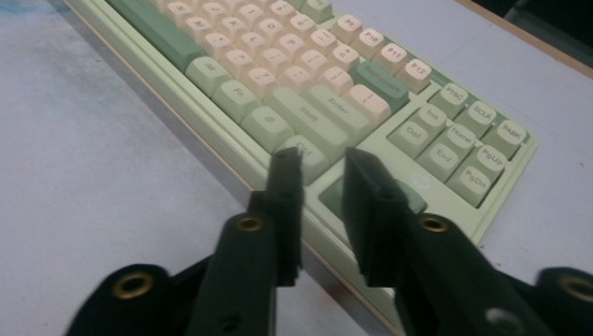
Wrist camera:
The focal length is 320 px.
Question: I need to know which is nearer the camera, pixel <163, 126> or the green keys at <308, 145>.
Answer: the green keys at <308, 145>

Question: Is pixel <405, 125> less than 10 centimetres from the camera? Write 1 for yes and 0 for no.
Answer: 0

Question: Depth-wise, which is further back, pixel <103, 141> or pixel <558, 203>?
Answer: pixel <558, 203>

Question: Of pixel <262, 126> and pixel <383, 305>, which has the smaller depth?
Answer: pixel <383, 305>

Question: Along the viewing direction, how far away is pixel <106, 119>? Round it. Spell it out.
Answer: seventeen centimetres

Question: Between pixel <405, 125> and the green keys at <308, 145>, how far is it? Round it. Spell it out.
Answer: six centimetres

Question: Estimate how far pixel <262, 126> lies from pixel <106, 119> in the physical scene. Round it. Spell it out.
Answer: nine centimetres

